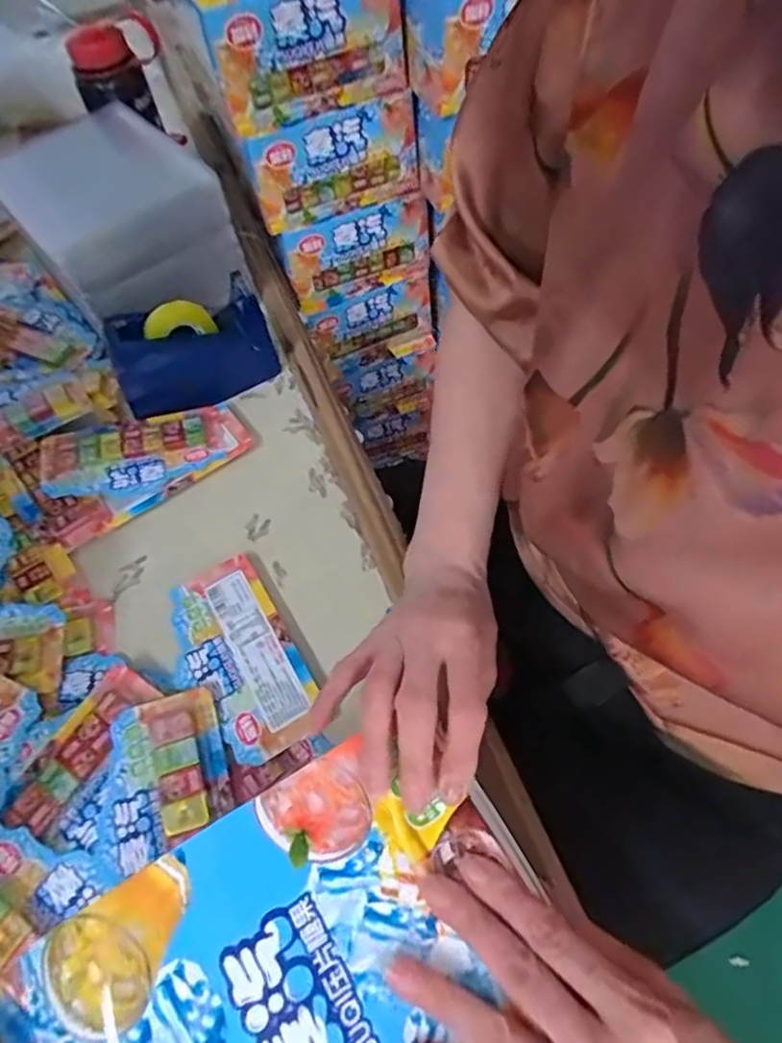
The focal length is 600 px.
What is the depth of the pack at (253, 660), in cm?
41.2
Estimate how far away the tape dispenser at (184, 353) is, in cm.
51.2
